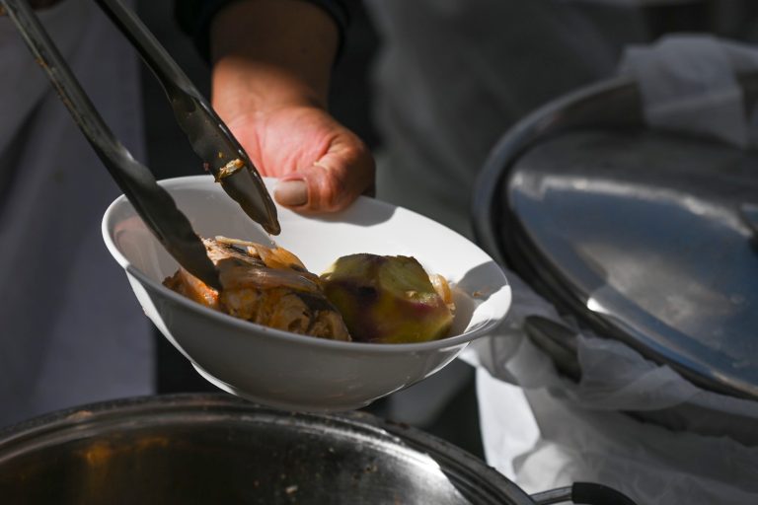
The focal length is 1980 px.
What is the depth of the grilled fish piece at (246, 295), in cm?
85.0
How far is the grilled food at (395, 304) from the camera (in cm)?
87.4
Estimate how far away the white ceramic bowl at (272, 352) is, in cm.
85.8
